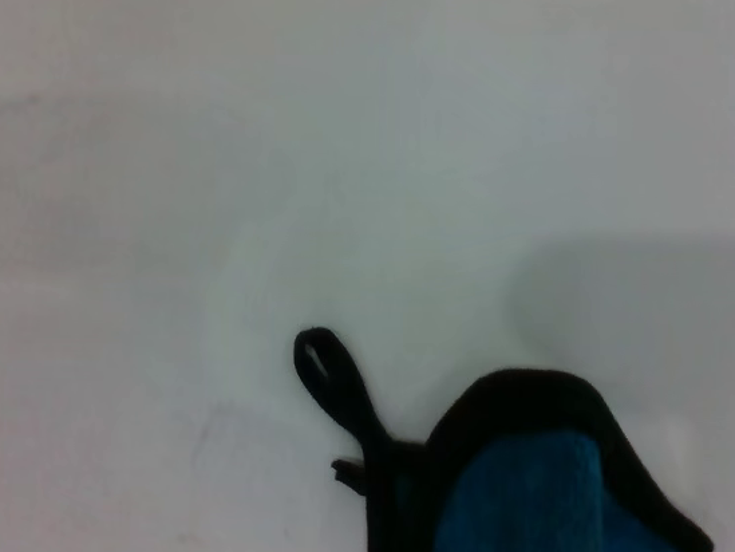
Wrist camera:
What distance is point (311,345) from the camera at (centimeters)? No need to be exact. It's about 24 cm away.
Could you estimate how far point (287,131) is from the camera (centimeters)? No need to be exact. Looks like 26 cm.
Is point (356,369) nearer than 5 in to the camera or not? No.
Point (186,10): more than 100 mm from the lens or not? Yes.
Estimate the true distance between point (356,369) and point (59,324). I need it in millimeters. About 88 mm apart.
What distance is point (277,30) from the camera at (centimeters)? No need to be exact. Maybe 28 cm.
